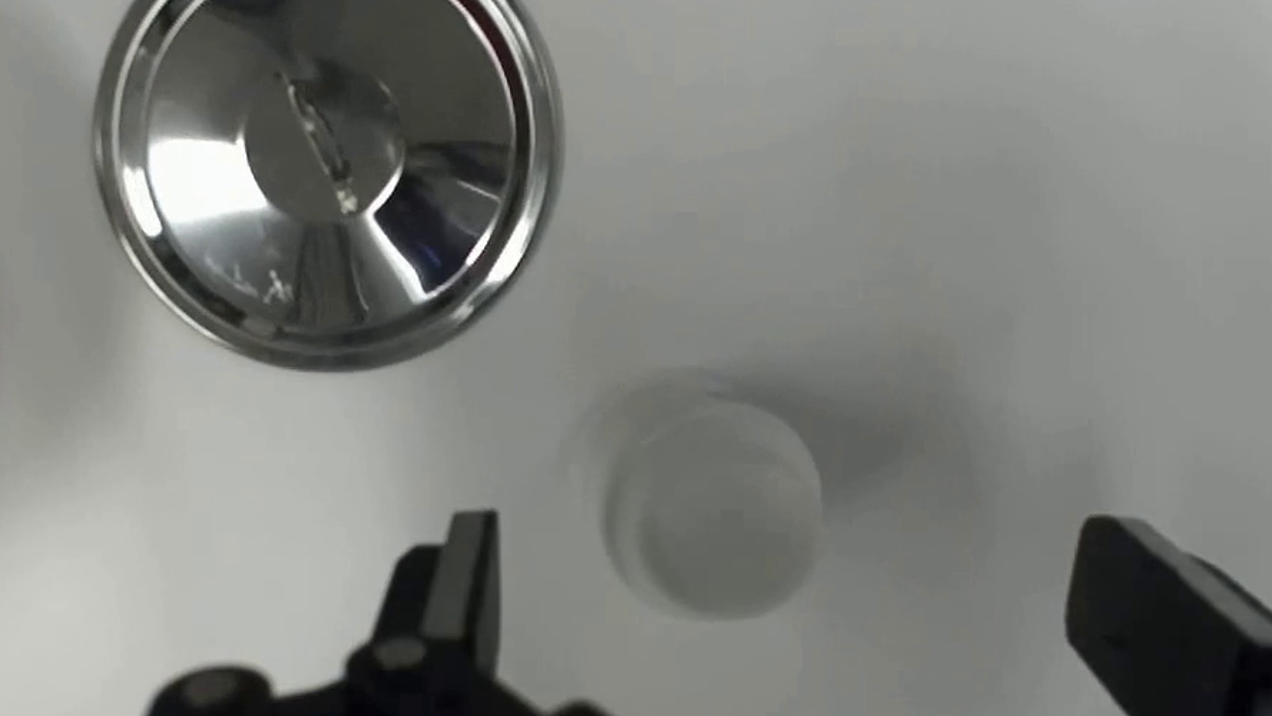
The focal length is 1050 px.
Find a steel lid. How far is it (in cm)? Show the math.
Pixel: (325, 119)
Edge pixels: (96, 141), (559, 141)
Span in pixels = 559 - 96 = 463 px
True span ≈ 10.1 cm
Depth = focal length * true span / span in pixels = 1050 * 10.1 / 463 = 22.9 cm
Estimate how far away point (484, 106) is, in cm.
22.6
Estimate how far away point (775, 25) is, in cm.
22.4
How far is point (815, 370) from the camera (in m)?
0.232
